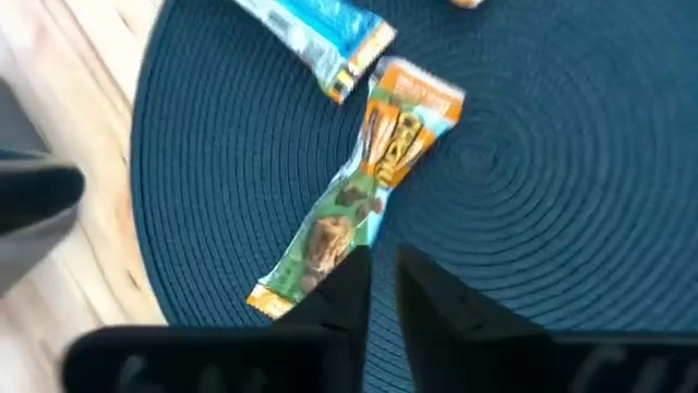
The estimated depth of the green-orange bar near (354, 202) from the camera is 0.172 m.
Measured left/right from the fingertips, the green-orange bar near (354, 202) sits 0.009 m left.
